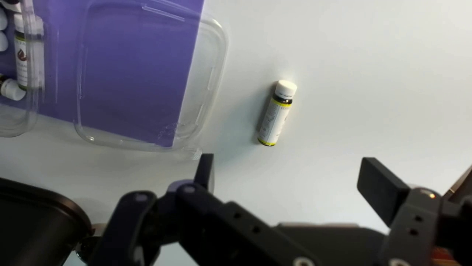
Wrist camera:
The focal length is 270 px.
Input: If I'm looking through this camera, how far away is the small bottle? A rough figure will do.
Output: 31 centimetres
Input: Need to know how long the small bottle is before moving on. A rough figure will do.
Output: 8 centimetres
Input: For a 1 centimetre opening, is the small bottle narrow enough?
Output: nope
